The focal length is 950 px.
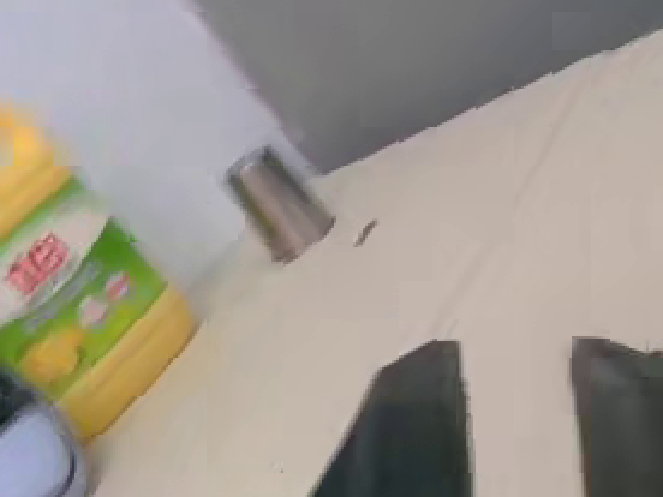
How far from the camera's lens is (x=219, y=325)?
0.755 m

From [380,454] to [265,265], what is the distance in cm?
74.7

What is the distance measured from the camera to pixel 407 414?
8.0 centimetres

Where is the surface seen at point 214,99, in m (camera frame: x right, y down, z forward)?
(-0.112, -0.145, 0.953)

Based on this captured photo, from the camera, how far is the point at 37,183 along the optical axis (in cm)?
72.4

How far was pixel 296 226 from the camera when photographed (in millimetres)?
761

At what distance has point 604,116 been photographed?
1.813ft

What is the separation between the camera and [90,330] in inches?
28.77

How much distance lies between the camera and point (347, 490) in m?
0.072

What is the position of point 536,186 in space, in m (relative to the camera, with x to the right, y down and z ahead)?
(0.118, -0.036, 0.537)

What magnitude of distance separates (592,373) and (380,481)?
26 millimetres

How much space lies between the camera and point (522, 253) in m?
0.472

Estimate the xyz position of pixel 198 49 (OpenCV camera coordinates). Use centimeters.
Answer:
(-12.8, -19.4, 95.4)

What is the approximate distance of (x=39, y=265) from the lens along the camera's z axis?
72.0 cm
